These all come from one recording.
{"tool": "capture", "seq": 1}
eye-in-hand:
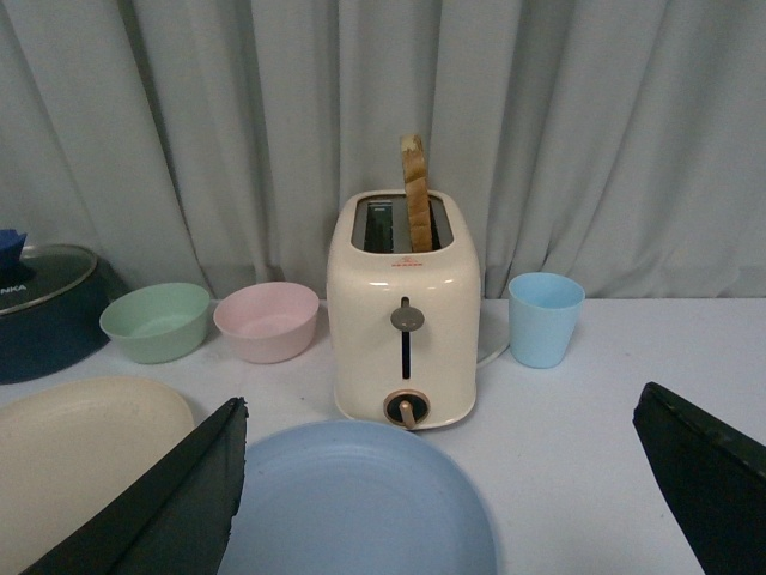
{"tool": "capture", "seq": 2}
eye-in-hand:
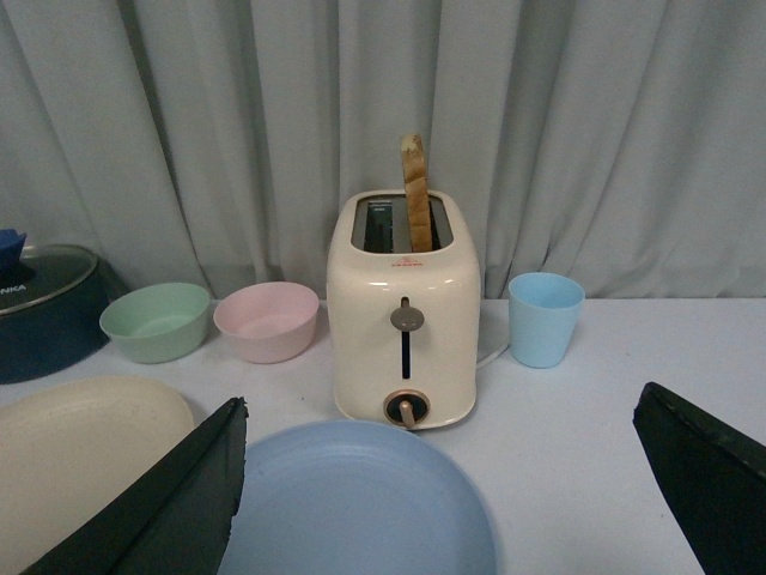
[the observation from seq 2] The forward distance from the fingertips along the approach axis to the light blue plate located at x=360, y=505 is 6 inches.
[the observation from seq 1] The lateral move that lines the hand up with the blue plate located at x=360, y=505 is 1 inch left.
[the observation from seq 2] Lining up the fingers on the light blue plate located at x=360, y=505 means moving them 1 inch left and 10 inches down.
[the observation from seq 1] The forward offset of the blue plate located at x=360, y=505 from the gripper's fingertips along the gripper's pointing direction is 6 inches.
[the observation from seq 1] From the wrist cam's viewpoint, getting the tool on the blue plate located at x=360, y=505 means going down.
